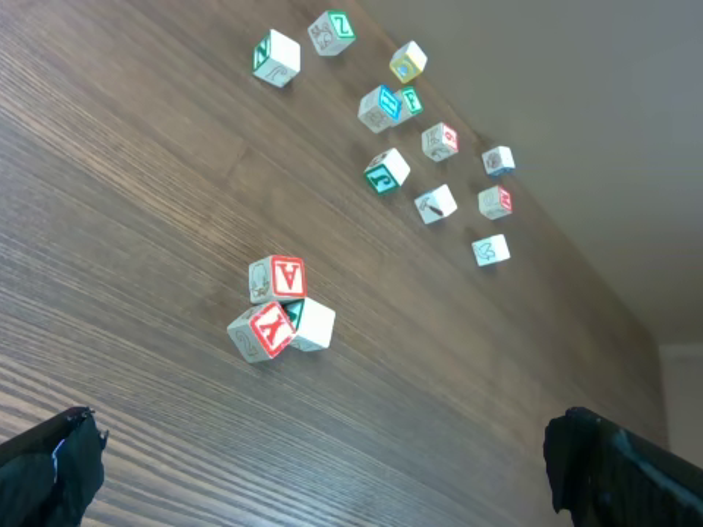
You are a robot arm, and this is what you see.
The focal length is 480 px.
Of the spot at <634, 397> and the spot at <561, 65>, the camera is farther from the spot at <634, 397>.
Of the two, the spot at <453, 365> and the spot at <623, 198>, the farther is the spot at <623, 198>.
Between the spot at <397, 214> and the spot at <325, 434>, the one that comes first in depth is the spot at <325, 434>.
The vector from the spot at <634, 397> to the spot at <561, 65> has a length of 58.0 cm.
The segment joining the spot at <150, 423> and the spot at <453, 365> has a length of 31.3 cm.
